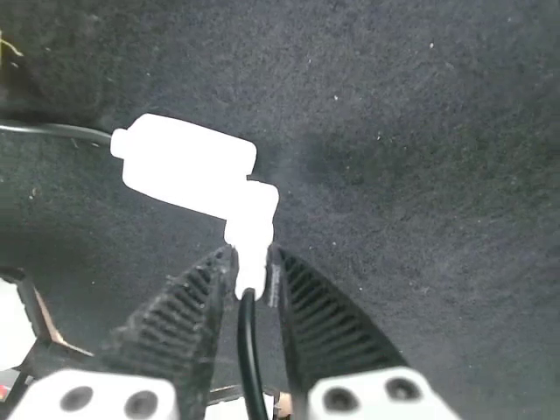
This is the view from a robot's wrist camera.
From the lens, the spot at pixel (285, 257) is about 126mm away.
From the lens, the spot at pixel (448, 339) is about 226mm away.
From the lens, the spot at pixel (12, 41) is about 145mm away.
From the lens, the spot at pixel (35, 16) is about 140mm away.
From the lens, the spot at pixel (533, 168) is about 165mm away.
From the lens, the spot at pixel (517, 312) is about 212mm away.
